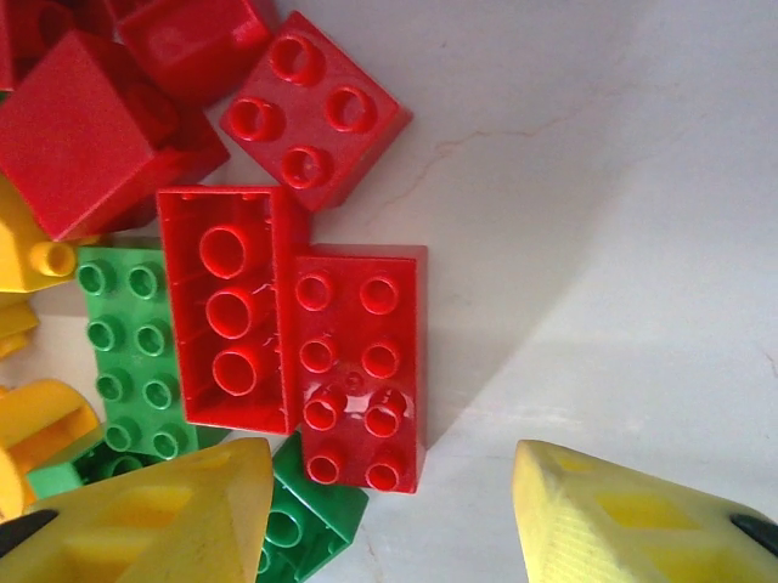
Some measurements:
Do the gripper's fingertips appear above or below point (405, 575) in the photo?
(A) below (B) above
B
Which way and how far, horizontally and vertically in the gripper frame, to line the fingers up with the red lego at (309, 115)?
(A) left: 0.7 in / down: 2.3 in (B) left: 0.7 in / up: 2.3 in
B
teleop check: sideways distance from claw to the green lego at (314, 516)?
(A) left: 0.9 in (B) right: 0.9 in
A
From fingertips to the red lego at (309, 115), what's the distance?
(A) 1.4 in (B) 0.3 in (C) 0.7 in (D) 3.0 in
D
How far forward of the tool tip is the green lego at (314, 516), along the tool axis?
0.9 in
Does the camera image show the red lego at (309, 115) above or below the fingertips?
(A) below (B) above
B
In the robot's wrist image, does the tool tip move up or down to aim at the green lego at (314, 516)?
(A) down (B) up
A
